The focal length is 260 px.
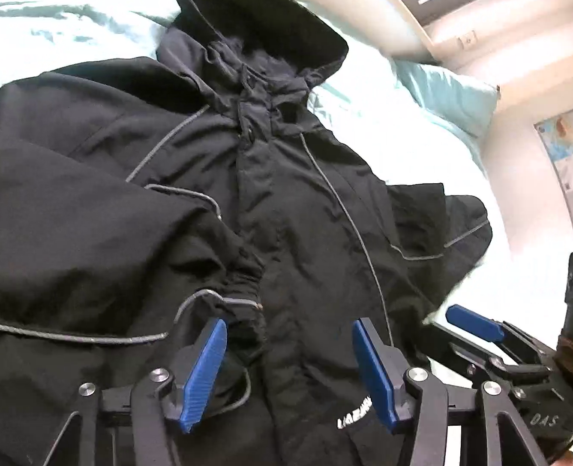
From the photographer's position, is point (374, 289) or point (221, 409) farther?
point (374, 289)

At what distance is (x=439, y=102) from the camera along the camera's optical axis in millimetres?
670

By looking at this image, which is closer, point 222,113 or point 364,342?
point 364,342

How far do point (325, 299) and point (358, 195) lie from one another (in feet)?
0.551

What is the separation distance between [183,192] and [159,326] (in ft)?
0.338

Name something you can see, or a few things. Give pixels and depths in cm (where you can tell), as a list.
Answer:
- pillow (446, 93): 64.3 cm
- gathered cuff (241, 303)

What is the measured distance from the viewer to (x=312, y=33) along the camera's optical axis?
0.310m

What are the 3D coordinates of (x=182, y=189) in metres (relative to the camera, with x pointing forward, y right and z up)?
(0.197, -0.082, 0.036)

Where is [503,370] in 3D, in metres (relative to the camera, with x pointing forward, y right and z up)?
(0.083, 0.106, -0.064)

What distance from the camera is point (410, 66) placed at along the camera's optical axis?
66.7 cm

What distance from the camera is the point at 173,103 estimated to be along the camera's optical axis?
0.672 ft

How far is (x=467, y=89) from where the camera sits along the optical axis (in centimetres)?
60.1

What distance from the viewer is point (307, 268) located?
0.859ft

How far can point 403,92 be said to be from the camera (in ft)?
2.224

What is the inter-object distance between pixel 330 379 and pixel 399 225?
27.7 cm

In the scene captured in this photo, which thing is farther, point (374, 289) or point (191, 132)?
point (374, 289)

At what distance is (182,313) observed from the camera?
14.1 cm

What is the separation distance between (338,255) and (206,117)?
0.667 feet
